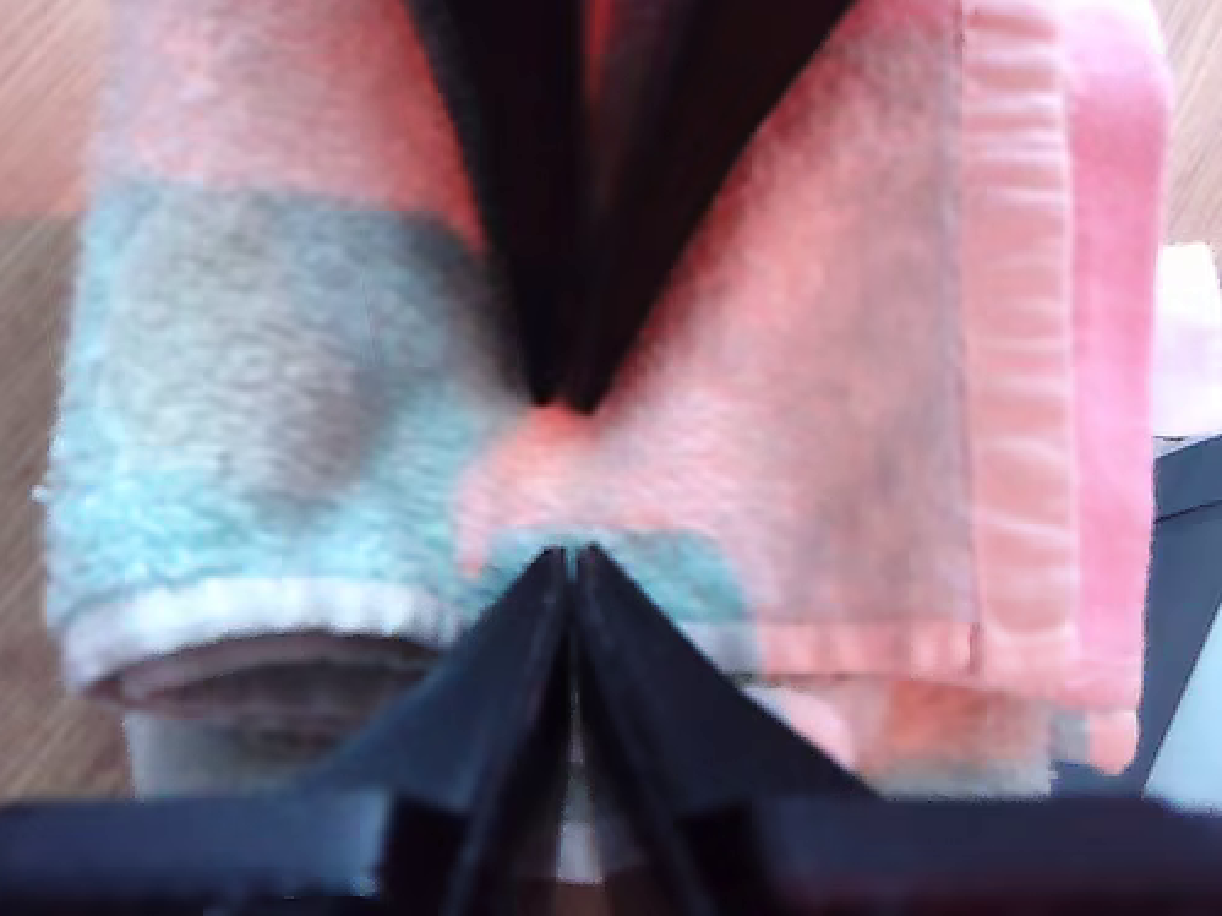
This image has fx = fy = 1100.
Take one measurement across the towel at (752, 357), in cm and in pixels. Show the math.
Physical span ≈ 12.4 cm
Edges: (78, 271), (1118, 405)
Span in the image = √((1118 - 78)² + (405 - 271)²) = 1049 px
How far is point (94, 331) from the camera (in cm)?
11.1
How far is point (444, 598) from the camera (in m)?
0.121
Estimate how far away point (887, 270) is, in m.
0.136
